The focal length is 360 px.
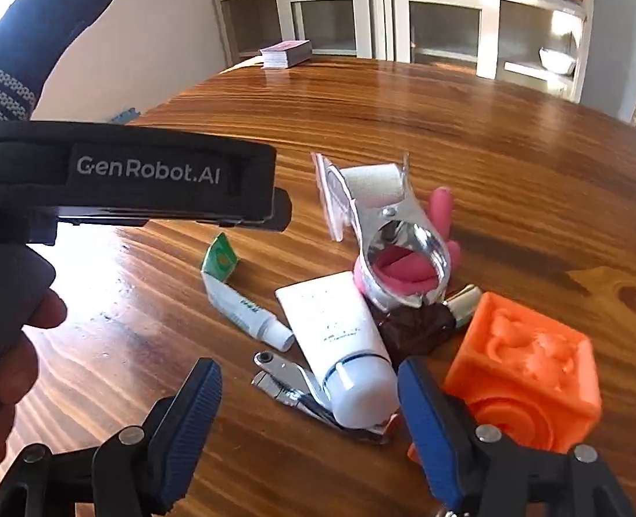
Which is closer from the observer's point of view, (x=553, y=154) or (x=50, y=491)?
(x=50, y=491)

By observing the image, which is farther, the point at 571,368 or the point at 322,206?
the point at 322,206

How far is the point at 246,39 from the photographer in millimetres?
1653

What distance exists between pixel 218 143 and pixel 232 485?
0.431 feet

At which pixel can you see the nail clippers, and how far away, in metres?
(292, 387), 0.152 metres

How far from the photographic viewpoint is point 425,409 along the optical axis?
0.09 meters

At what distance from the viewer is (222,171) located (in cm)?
9.3

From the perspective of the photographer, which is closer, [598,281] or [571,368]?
[571,368]

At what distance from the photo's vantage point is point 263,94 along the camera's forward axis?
1.526 feet

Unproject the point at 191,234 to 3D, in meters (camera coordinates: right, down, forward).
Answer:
(-0.091, -0.018, 0.248)

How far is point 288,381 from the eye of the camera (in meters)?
0.15

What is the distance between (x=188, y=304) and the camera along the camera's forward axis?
0.20m

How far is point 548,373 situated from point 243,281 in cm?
16.9

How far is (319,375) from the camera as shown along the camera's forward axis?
13.6 cm

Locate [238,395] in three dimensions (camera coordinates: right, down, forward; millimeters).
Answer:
(-38, 64, 158)

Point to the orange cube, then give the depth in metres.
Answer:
(525, 375), 0.091 metres

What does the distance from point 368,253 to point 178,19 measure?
5.539 ft

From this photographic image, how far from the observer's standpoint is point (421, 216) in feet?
0.56

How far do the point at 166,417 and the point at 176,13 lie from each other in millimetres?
1749
